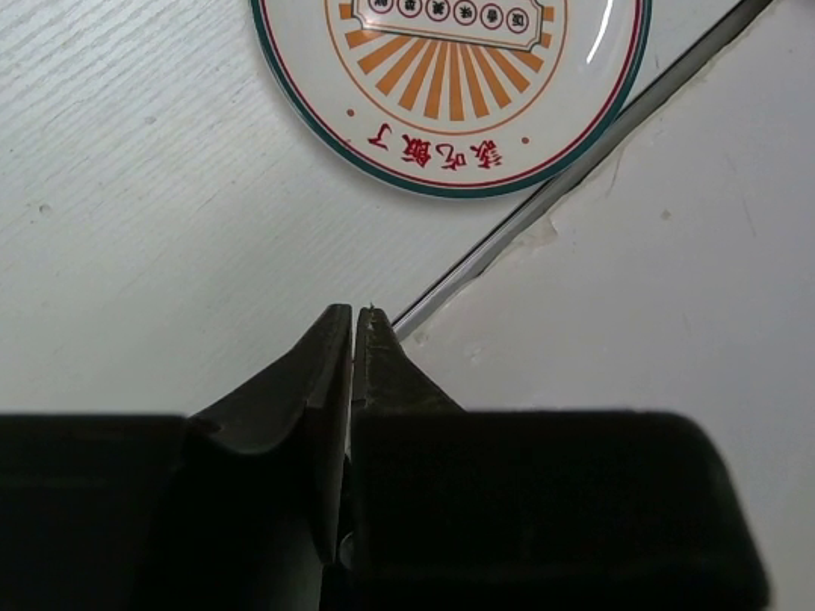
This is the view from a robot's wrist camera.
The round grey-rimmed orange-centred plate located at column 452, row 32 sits 16 cm from the gripper's fingertips.
